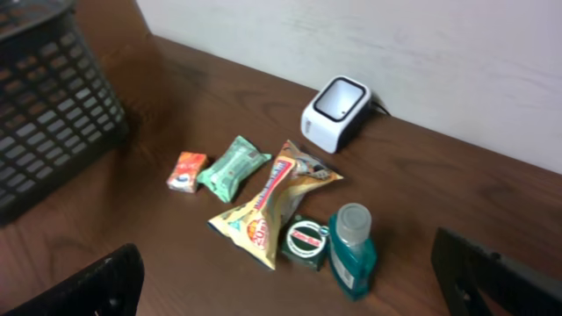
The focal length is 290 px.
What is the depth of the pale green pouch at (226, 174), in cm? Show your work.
Actual span: about 11.1 cm
Edge pixels: (212, 190), (253, 146)
Span in pixels = sqrt((253 - 212)^2 + (190 - 146)^2) = 60 px
Distance = focal length * actual span / span in pixels = 290 * 11.1 / 60 = 53.6 cm
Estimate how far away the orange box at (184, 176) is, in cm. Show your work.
Actual span: about 7.4 cm
Edge pixels: (179, 190), (194, 153)
Span in pixels = sqrt((194 - 179)^2 + (190 - 153)^2) = 40 px
Distance = focal length * actual span / span in pixels = 290 * 7.4 / 40 = 53.6 cm
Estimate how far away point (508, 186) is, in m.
0.449
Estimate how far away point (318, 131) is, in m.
0.523
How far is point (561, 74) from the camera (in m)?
0.366
